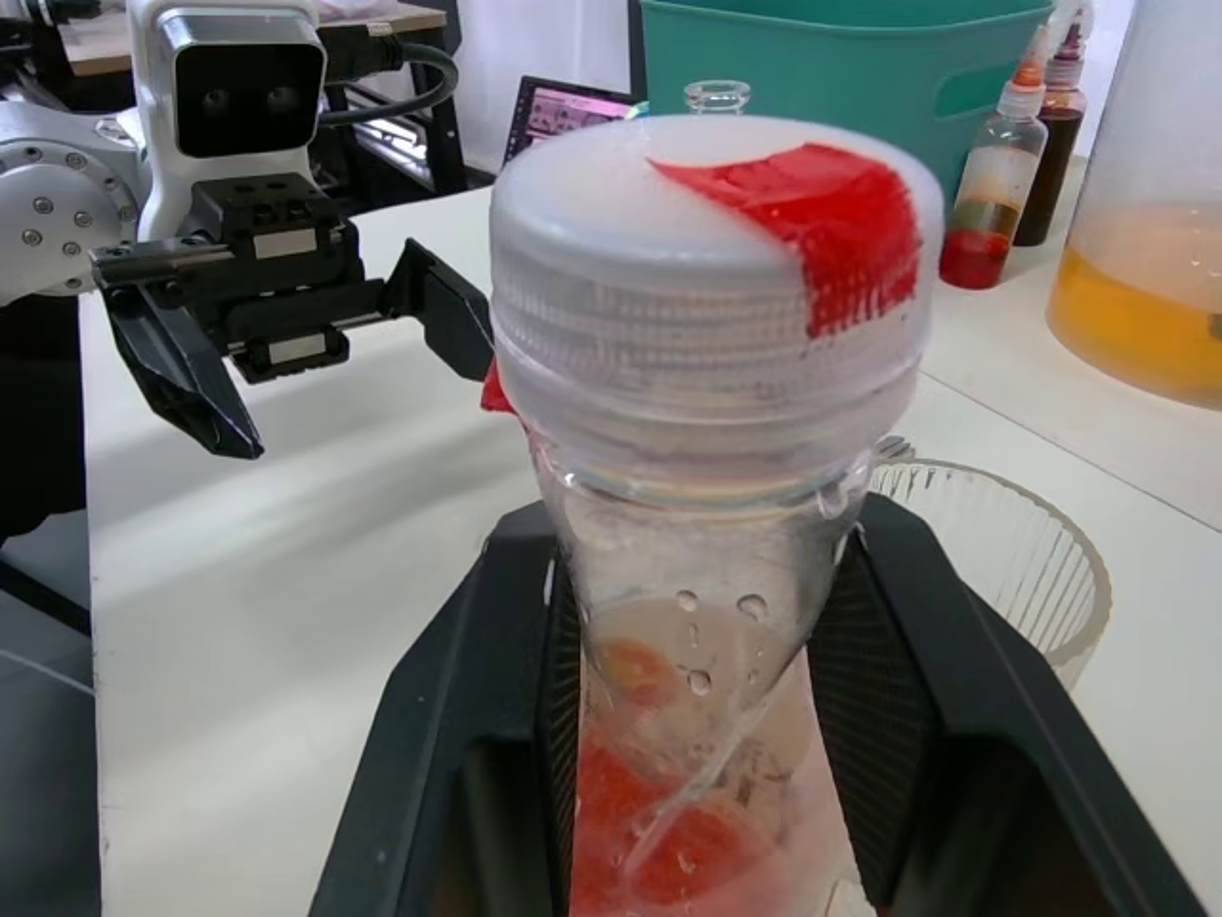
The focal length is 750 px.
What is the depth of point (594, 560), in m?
0.071
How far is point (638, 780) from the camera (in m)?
0.090
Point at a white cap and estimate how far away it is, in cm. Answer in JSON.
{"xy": [659, 354], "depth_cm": 5.6}
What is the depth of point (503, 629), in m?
0.064
